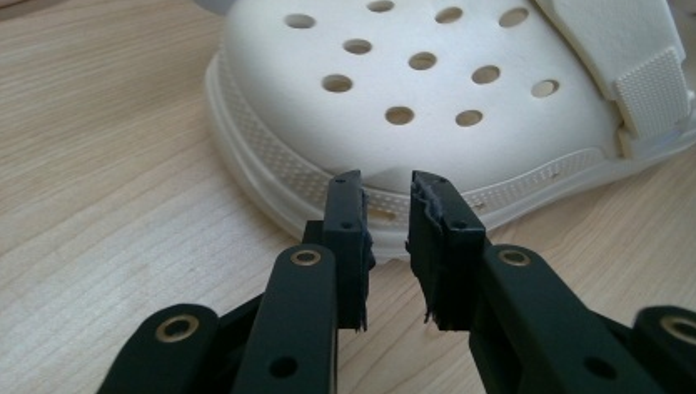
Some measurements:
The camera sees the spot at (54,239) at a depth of 134 mm.
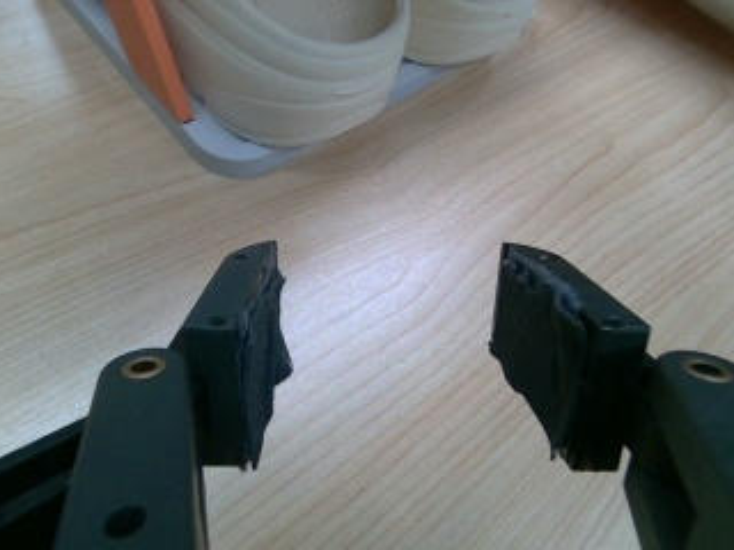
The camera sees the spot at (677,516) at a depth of 67 mm.
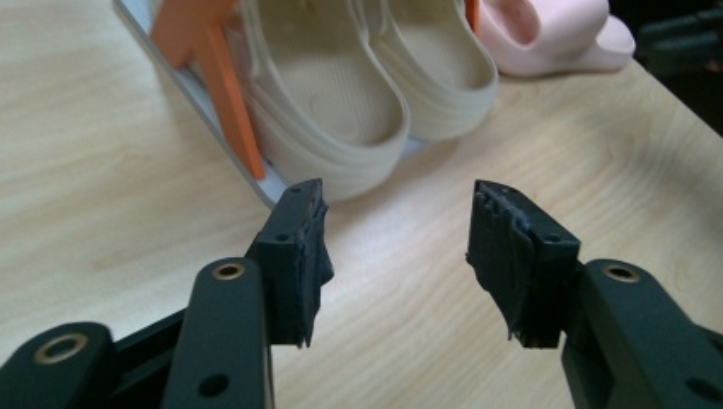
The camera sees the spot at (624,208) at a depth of 341 mm.
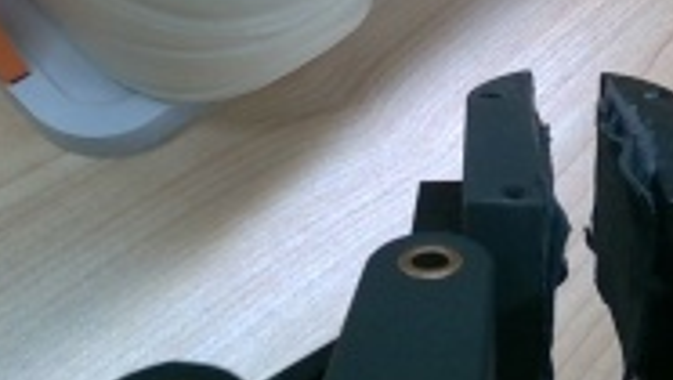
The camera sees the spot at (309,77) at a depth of 240 mm.
